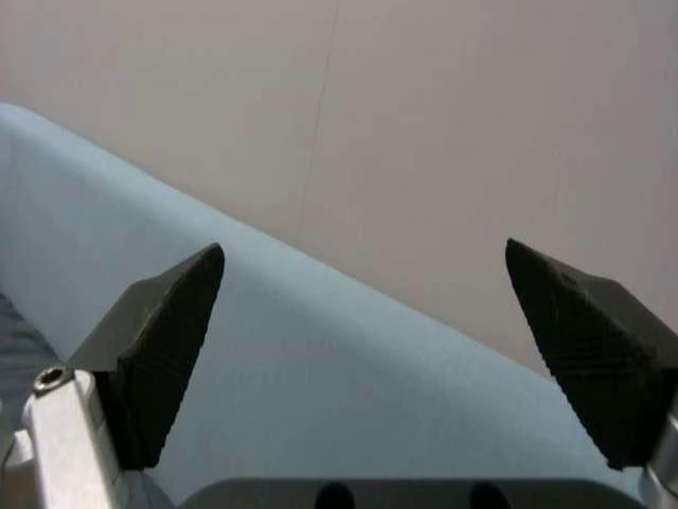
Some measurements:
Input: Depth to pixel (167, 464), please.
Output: 65.0 cm
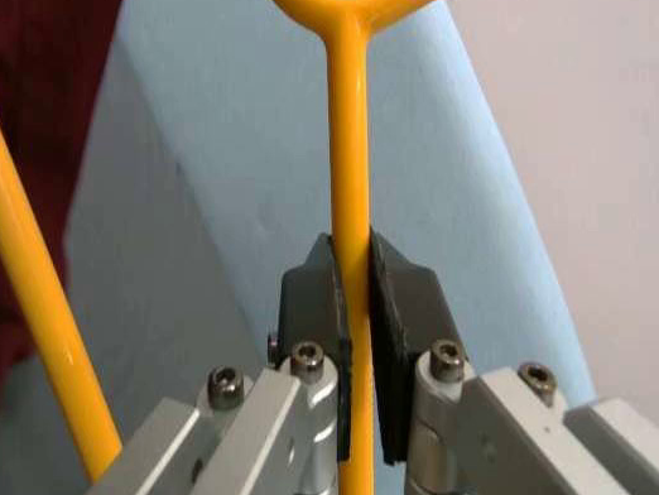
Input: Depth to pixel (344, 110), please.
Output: 12.0 cm
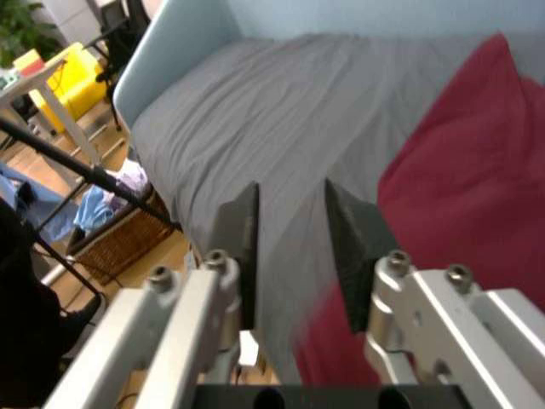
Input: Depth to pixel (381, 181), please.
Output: 35.5 cm
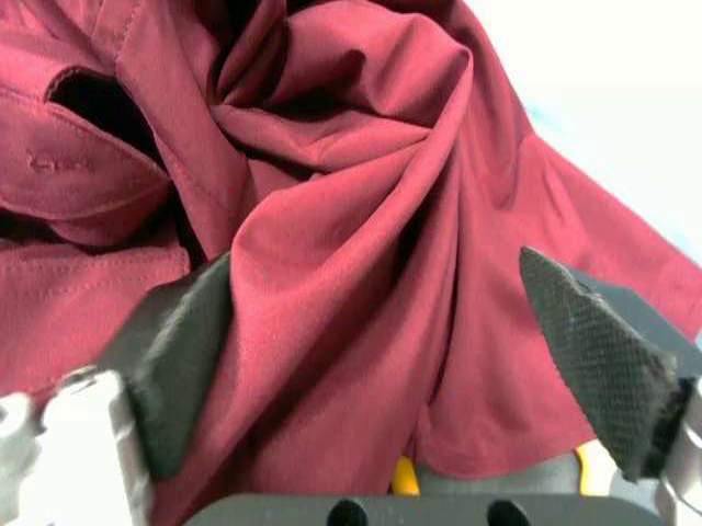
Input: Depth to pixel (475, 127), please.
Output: 21.0 cm
